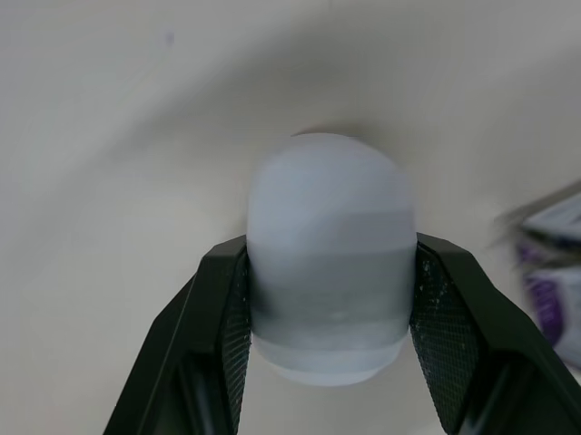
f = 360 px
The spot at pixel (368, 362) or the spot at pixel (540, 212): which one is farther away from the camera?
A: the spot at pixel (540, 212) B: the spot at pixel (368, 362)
A
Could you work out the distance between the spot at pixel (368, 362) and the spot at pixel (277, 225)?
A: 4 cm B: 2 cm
A
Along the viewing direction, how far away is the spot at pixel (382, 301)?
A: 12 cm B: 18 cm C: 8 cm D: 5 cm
C
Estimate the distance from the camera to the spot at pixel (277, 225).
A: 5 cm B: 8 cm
B
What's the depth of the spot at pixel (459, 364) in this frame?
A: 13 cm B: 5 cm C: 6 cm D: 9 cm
C
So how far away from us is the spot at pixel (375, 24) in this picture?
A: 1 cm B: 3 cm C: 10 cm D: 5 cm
C
